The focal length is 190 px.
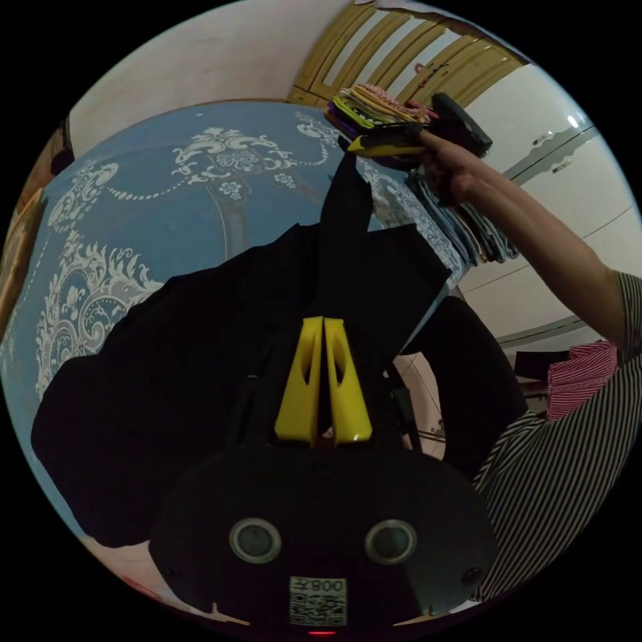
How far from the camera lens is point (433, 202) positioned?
58.0cm

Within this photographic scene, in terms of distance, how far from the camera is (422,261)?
472mm

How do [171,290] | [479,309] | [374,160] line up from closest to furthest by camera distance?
[171,290], [374,160], [479,309]

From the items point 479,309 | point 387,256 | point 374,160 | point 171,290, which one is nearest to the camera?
point 171,290

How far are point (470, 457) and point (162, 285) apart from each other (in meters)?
0.667

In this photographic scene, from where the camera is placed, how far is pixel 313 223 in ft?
1.194

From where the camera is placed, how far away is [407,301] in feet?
1.313

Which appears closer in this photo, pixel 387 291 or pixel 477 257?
pixel 387 291

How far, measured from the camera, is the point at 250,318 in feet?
0.825

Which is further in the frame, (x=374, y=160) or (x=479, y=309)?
(x=479, y=309)

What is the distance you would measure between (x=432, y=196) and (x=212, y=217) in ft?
2.515

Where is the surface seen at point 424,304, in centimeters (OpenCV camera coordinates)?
(24.5, -5.3, 42.4)

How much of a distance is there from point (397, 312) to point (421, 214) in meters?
0.501

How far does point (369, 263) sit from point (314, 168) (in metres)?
0.338

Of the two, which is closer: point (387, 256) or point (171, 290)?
point (171, 290)

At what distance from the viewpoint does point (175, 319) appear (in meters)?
0.203

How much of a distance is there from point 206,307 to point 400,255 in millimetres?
439

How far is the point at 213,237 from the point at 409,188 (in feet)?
2.559

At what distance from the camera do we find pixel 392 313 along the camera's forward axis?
37.0cm

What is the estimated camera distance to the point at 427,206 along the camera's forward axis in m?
0.606

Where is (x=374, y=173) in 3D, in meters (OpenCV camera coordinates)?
(0.178, -0.555, 0.538)

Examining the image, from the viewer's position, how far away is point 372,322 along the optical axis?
34.4cm

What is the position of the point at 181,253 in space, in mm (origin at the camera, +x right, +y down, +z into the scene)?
(-241, -121, 246)
